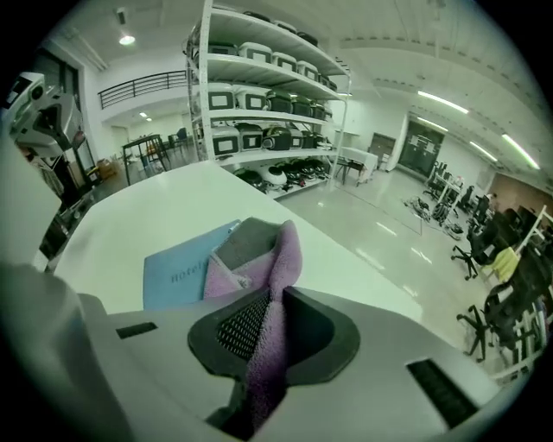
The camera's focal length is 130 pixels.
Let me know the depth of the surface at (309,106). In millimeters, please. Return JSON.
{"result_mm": 1240}

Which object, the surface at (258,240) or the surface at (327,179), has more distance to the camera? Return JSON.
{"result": "surface at (327,179)"}

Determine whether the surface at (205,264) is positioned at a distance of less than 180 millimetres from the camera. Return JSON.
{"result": true}

